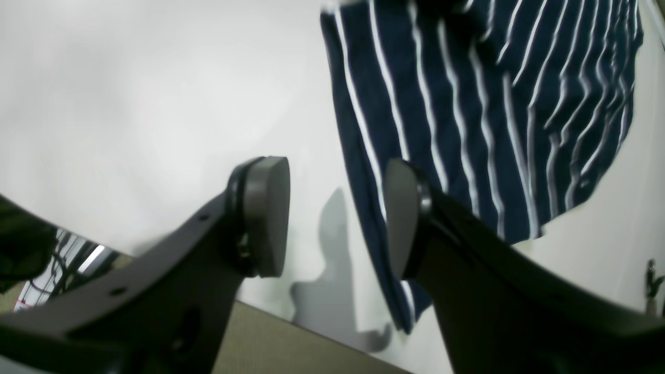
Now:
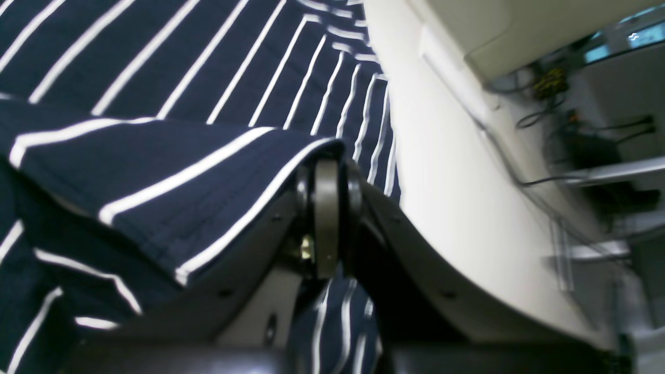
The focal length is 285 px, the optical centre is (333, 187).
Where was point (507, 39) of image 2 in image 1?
out of view
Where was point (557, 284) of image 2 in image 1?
out of view
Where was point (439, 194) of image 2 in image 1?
[654, 111]
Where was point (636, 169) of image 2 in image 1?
out of view
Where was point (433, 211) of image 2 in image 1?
[646, 125]
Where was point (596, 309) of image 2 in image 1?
out of view
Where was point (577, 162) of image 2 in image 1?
out of view
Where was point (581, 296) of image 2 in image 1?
out of view
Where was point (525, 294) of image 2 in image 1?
out of view
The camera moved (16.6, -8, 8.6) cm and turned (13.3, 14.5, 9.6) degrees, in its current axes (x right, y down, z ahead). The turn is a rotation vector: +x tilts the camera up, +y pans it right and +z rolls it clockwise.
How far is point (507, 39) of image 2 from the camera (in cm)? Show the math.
In image 1: out of view, so can't triangulate
Depth by eye ~ 58.9 cm
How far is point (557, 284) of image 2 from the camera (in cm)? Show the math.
In image 1: out of view, so can't triangulate
Depth by eye ~ 69.4 cm
